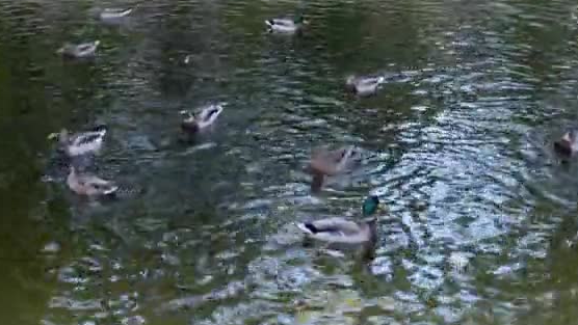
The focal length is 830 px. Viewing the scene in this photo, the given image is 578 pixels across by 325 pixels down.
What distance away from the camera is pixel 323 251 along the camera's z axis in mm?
11656

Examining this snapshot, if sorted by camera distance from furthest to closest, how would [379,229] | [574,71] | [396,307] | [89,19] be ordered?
1. [89,19]
2. [574,71]
3. [379,229]
4. [396,307]

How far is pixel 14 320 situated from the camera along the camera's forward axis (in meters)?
9.87

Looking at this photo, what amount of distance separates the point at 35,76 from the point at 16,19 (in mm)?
7147

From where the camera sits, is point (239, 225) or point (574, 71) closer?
point (239, 225)

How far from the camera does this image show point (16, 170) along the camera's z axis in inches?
560

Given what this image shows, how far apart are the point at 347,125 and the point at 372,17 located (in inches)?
430

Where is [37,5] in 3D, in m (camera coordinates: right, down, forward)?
(-8.55, -5.35, 28.28)

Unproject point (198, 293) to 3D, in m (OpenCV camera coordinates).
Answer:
(-1.14, 1.65, 10.44)

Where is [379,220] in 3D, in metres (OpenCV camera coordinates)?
(1.36, 0.87, 12.42)

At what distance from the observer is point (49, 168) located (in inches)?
569

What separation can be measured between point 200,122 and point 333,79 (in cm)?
476

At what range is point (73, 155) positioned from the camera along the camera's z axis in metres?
14.8

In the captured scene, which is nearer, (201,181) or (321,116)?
(201,181)

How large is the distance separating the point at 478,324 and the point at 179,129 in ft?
27.3

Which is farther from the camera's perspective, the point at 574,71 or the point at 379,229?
the point at 574,71

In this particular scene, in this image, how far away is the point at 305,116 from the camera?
17.1m

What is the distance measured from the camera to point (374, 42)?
919 inches

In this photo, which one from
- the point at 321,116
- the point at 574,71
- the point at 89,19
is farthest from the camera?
the point at 89,19

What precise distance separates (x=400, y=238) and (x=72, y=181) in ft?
17.7

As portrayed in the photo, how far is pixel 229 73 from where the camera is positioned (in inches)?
791

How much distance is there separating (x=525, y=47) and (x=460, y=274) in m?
13.3

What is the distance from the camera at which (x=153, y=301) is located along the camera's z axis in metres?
10.2
